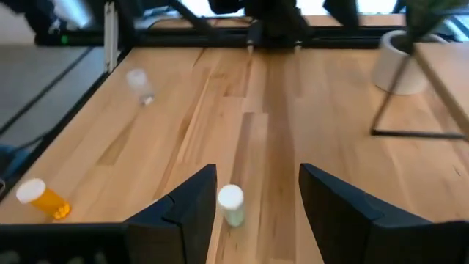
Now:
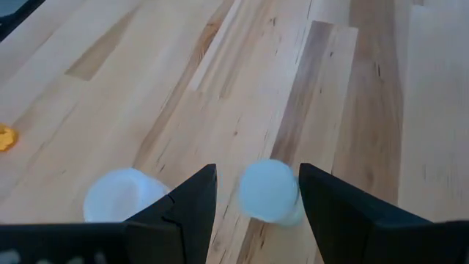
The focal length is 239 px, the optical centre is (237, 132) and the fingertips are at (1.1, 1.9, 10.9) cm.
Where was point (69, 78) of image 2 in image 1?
[99, 167]
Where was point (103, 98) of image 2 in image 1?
[124, 175]
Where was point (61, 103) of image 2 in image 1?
[96, 182]
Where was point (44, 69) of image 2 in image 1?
[80, 163]
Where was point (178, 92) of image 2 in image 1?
[170, 164]
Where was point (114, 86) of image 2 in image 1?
[130, 167]
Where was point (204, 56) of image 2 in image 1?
[183, 141]
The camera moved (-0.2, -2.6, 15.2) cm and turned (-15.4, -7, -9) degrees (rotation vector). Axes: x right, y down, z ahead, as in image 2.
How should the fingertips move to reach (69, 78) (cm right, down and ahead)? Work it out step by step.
Match in image 1: (99, 167)
Lens distortion: small
With the camera's turn undone = (99, 167) rotated by (15.4, 7, 9) degrees = (136, 84)
Disparity in x = 136 - 69 = 67 px
Pixels from centre = 136 - 237 = -101 px
Depth = (focal length * move right - pixels from centre * move ahead) / disparity = (239 * (-0.2) - (-101) * 15.2) / 67 = (-47.8 - (-1535.2)) / 67 = 1487.4 / 67 = 22.2 cm
Right of the camera: about -15.9 cm
Down from the camera: about -5.1 cm
Offset = (right, down, depth) - fingertips = (-15.9, -5.1, 22.2) - (1.1, 1.9, 10.9) = (-17.0, -7.0, 11.3) cm
Between the fingers? no
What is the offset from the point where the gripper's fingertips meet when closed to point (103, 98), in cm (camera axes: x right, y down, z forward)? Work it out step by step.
Match in image 1: (124, 175)
Lens distortion: small
With the camera's turn undone = (124, 175) rotated by (15.4, 7, 9) degrees = (158, 95)
Disparity in x = 158 - 103 = 55 px
Pixels from centre = 158 - 237 = -79 px
Depth = (focal length * move right - pixels from centre * move ahead) / disparity = (239 * (-0.2) - (-79) * 15.2) / 55 = (-47.8 - (-1200.8)) / 55 = 1153 / 55 = 21.0 cm
Right of the camera: about -12.0 cm
Down from the camera: about -3.0 cm
Offset = (right, down, depth) - fingertips = (-12.0, -3.0, 21.0) - (1.1, 1.9, 10.9) = (-13.1, -4.9, 10.1) cm
Between the fingers? no
